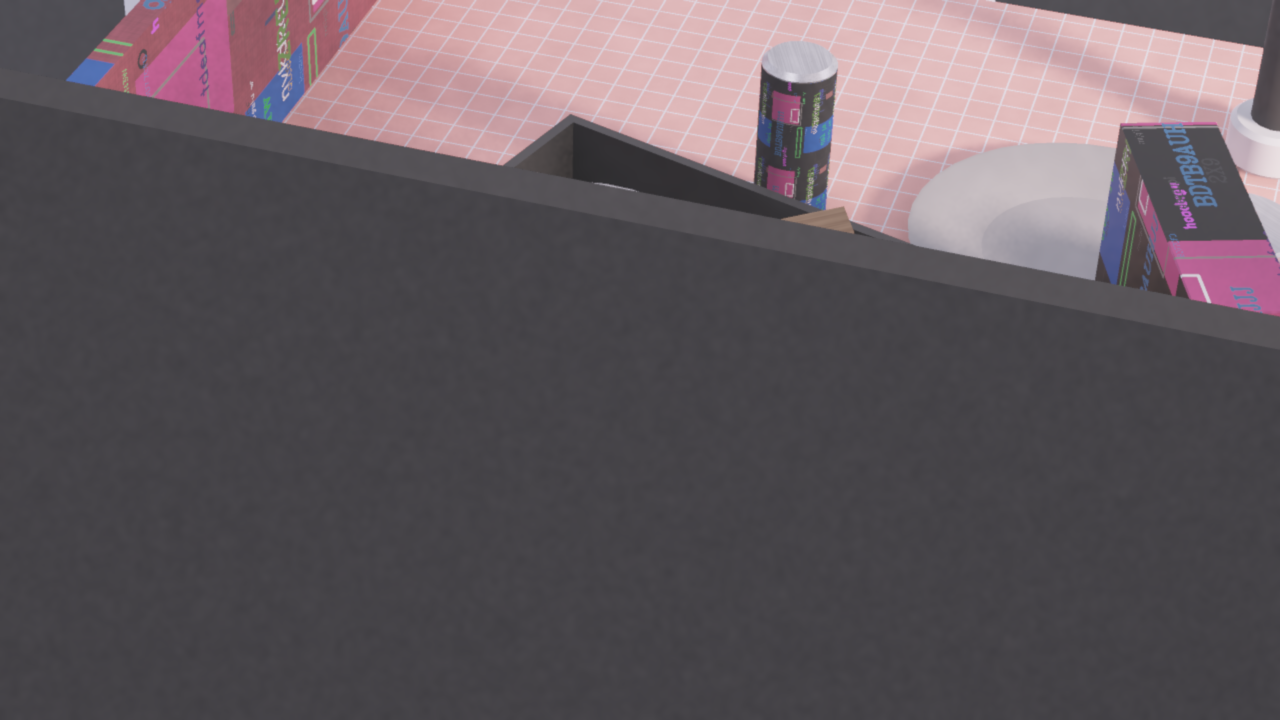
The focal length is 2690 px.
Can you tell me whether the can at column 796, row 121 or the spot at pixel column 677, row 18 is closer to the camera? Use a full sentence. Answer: In this photo, of the can at column 796, row 121 and the spot at pixel column 677, row 18, the one closer to the camera is the can at column 796, row 121.
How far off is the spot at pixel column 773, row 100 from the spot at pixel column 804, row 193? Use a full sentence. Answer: The direct distance between the spot at pixel column 804, row 193 and the spot at pixel column 773, row 100 works out to 0.08m.
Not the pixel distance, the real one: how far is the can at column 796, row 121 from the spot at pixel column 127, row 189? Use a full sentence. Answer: A straight line from the can at column 796, row 121 to the spot at pixel column 127, row 189 would be 0.87m long.
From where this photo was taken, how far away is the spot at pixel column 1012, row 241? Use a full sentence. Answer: The spot at pixel column 1012, row 241 appears at a camera distance of 1.92m.
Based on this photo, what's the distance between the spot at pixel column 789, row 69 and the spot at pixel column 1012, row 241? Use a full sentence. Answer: From the spot at pixel column 789, row 69 to the spot at pixel column 1012, row 241 it is 0.21m.
